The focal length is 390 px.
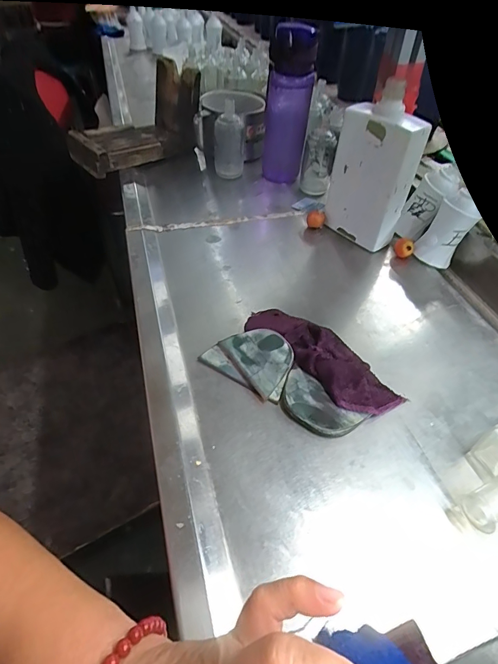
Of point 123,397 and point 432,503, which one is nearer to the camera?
point 432,503

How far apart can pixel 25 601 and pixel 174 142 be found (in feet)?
2.53

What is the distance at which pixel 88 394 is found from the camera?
1.08m

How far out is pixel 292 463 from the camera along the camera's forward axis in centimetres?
34.5

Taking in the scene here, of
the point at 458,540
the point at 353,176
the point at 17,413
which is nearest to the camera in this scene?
the point at 458,540

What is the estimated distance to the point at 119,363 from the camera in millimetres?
1147

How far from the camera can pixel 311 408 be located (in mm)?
374

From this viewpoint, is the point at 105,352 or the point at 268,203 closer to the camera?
the point at 268,203

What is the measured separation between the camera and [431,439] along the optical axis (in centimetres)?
37.0

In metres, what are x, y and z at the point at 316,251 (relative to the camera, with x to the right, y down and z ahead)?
(0.104, -0.124, 0.591)

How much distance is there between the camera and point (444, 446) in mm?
366

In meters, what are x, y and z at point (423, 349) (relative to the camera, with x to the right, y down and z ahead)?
(0.208, 0.021, 0.458)

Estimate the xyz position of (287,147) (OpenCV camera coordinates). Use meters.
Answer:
(0.068, -0.328, 0.686)

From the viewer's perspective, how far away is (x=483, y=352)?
456 millimetres

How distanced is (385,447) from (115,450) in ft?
2.55

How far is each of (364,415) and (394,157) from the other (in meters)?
0.33

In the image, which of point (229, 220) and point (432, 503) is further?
point (229, 220)

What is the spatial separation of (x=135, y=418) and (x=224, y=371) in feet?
2.25

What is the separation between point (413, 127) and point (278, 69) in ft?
0.88

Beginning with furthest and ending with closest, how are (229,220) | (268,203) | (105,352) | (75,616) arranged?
(105,352) → (268,203) → (229,220) → (75,616)

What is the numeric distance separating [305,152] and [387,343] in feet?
1.35

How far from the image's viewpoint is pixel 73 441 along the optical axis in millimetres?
984

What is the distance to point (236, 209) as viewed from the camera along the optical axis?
71.4 cm
